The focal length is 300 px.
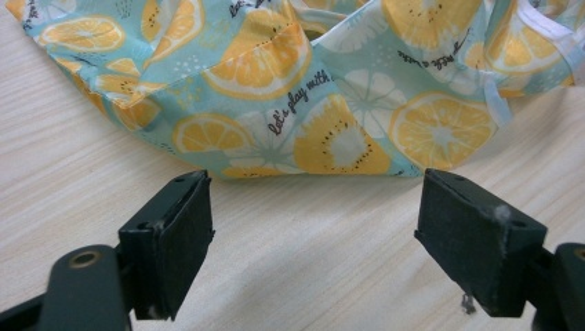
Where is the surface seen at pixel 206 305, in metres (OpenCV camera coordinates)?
(-0.037, 0.060, 0.127)

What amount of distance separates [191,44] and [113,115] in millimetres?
50

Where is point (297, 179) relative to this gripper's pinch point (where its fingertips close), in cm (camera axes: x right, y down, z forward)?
(-0.7, 0.0, 4.6)

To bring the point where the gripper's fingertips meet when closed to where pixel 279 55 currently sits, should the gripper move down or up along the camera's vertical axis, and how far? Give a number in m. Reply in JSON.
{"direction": "up", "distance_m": 0.052}

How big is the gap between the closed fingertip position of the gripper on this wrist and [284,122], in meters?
0.03

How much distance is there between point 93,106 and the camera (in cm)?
19.0

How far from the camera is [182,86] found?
0.12 metres

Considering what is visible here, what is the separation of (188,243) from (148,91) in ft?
0.23

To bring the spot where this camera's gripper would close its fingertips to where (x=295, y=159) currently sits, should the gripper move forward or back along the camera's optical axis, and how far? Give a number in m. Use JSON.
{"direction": "forward", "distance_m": 0.024}

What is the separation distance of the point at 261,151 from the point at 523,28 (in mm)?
150

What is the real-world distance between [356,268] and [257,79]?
93 mm

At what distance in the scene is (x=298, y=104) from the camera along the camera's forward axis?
0.12m

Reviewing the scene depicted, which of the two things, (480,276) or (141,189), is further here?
(141,189)

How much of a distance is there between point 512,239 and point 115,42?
242 millimetres

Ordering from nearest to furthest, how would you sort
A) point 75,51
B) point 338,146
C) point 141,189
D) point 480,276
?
point 480,276, point 338,146, point 141,189, point 75,51

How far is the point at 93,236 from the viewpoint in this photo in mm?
143

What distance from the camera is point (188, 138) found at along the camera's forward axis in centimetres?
13.2

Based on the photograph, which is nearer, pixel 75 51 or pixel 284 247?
pixel 284 247

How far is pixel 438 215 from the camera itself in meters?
0.09

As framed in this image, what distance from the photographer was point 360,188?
0.514 ft

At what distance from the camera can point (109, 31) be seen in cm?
20.8

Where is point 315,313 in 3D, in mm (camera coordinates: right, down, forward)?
(9, 62, 125)

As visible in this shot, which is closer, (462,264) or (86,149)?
(462,264)

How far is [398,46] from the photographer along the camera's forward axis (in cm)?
13.2

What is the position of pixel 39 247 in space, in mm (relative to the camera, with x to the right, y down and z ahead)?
(-120, 39, 141)

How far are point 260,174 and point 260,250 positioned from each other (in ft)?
0.12

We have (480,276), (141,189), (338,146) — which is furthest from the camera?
(141,189)
